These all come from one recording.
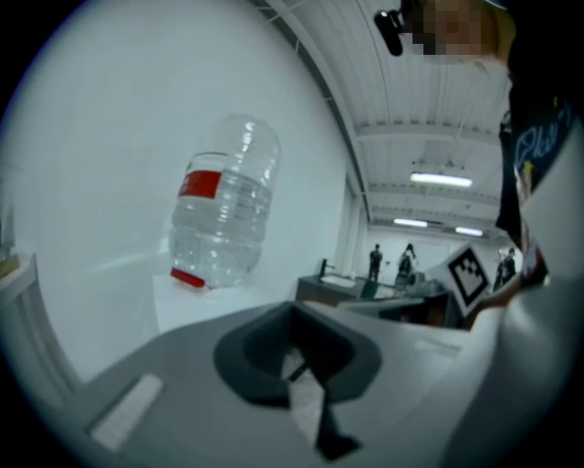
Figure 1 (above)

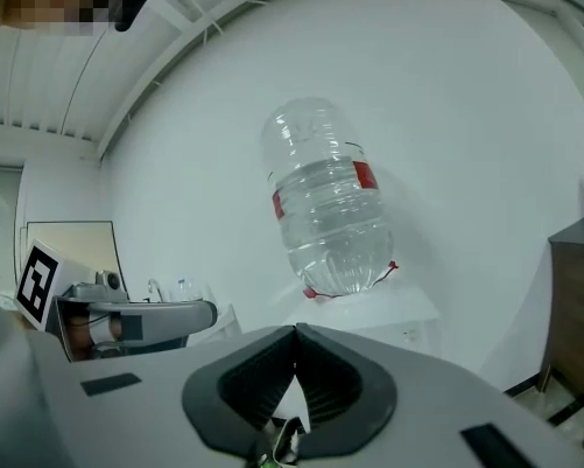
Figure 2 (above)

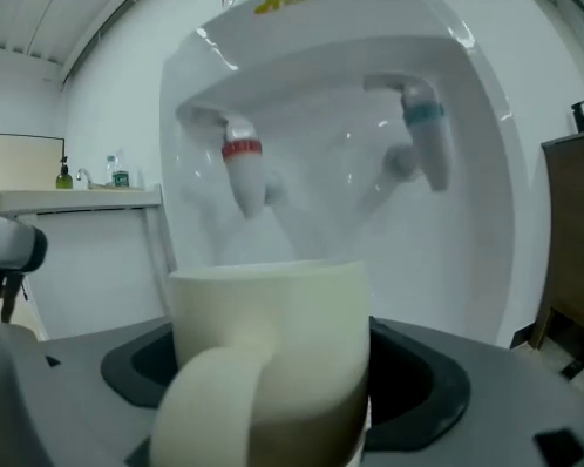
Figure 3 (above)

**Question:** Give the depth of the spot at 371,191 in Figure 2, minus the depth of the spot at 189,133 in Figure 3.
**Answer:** -16.5 cm

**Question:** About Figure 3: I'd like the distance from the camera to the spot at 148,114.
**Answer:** 49.8 cm

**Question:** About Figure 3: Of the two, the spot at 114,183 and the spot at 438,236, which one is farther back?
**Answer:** the spot at 114,183

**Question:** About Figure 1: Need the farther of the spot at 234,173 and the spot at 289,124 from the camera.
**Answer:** the spot at 289,124

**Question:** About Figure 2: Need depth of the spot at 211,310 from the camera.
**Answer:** 14.0 cm

